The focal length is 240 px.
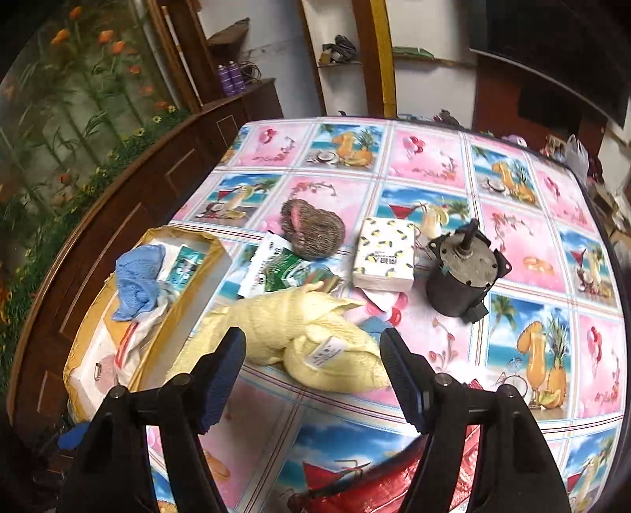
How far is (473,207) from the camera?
26.8cm

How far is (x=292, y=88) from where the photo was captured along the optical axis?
1.28m

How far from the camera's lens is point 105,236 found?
0.71 m

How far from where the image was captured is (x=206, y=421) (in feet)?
0.21

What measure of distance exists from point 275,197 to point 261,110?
4.241 ft

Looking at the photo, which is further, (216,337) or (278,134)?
(278,134)

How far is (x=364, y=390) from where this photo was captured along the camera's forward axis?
0.16 metres

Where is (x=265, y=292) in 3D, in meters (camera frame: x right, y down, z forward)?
(-0.048, 0.025, 0.242)

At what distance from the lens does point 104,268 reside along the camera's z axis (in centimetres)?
72.5

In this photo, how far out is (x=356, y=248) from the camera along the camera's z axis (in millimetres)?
262

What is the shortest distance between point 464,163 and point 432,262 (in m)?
0.22

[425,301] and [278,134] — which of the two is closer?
[425,301]

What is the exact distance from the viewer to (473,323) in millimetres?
179

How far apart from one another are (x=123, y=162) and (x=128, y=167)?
0.04 meters

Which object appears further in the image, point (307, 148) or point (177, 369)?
point (307, 148)

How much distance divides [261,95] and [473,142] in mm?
1358

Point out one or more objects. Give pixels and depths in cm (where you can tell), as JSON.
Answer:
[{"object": "pale yellow fleecy garment", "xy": [312, 339], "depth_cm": 16.9}, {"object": "counter", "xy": [525, 221]}, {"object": "white lemon-print tissue pack", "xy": [385, 257], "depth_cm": 20.5}, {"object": "crumpled blue terry cloth", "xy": [138, 282], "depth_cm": 22.5}, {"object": "shallow yellow-rimmed cardboard box", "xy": [185, 312], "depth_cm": 22.5}, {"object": "shiny red foil bag", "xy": [375, 485]}]

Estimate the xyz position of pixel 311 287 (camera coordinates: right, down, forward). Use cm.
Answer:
(-0.1, 1.5, 17.9)
